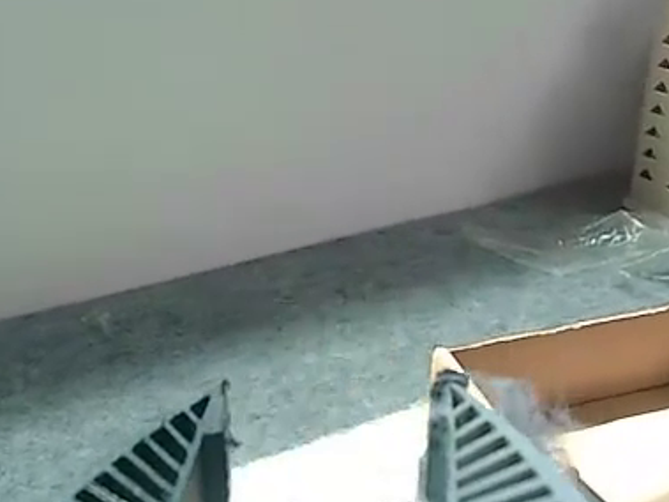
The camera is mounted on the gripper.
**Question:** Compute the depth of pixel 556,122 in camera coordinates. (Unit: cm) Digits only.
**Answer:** 63.1

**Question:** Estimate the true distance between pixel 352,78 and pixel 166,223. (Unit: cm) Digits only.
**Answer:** 15.2

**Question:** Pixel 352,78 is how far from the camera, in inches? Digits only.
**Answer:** 20.6

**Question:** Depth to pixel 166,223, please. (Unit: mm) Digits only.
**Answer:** 501

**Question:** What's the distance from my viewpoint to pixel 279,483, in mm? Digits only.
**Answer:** 354

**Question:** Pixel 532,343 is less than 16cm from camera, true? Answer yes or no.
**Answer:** no

